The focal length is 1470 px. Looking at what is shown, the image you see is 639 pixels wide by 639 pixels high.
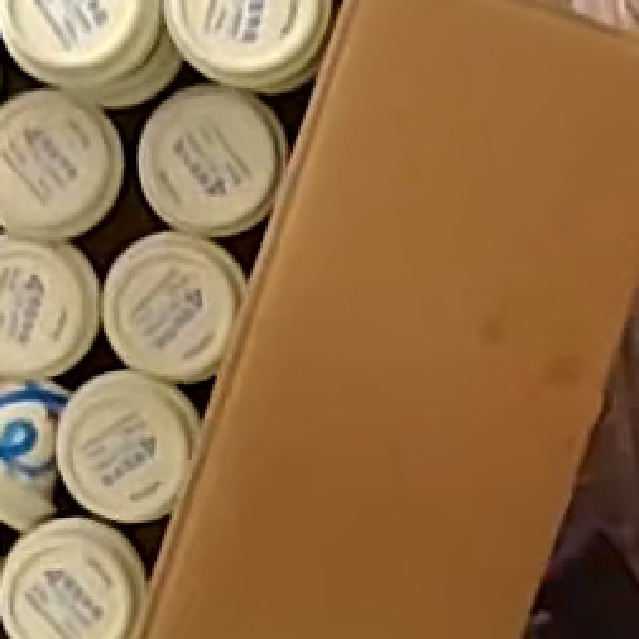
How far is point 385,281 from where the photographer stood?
0.622 meters

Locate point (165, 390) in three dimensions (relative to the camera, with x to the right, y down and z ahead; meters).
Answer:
(-0.073, 0.033, 0.699)

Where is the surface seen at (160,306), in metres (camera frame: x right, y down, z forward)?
(-0.075, -0.006, 0.695)

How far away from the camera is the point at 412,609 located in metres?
0.644

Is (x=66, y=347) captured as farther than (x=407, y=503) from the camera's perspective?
Yes

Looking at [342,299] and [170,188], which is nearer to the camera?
[342,299]

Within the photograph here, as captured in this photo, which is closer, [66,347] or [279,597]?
[279,597]

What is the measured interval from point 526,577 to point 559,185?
0.168 meters

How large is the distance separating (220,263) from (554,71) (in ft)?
0.602

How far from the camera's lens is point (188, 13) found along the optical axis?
613 mm

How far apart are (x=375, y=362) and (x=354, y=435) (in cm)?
3.3

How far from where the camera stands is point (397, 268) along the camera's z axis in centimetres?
62.1

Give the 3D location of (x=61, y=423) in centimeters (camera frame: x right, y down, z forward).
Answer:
(-12.4, 5.0, 71.3)

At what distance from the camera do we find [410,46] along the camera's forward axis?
0.598 meters

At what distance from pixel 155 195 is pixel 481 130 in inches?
6.64

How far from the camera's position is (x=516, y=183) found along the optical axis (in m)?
0.614

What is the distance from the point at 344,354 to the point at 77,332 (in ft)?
0.492

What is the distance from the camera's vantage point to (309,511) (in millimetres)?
637

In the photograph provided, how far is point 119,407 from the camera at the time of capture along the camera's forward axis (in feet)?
2.311

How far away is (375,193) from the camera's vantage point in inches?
24.11

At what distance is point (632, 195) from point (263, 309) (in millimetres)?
162
